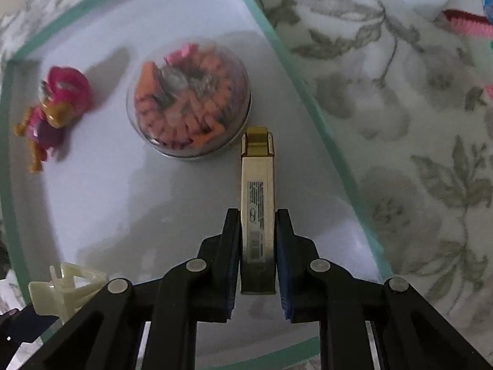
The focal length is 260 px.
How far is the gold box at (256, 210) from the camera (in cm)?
11.9
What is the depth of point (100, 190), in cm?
14.9
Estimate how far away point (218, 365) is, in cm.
11.9
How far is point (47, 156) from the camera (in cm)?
14.6
